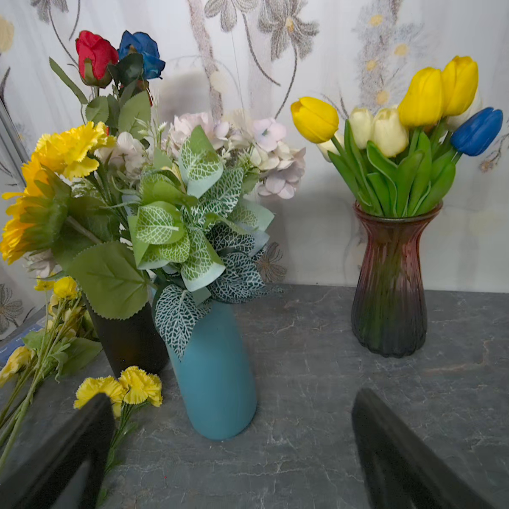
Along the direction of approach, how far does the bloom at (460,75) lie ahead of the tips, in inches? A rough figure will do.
Approx. 9 in.
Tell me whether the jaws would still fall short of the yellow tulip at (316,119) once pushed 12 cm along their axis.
Yes.
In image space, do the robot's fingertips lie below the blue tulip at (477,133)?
Yes.
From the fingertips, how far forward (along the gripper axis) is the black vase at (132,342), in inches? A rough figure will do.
10 in in the pointing direction.
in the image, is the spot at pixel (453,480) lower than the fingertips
Yes.
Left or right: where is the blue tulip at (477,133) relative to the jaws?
Confirmed: right.
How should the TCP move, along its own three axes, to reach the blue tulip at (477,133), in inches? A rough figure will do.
The TCP reaches the blue tulip at (477,133) after a tool-frame translation of 10 in to the right, 2 in up and 10 in forward.
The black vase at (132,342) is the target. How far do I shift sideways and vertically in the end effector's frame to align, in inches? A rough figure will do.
To center the black vase at (132,342) on the tool axis, the gripper moves 6 in to the left and 9 in down.
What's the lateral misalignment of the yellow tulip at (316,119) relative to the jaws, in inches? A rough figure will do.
Roughly 3 in to the right for the yellow tulip at (316,119).
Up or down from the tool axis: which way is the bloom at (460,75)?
For pointing at the bloom at (460,75), the required vertical shift in gripper coordinates is up.
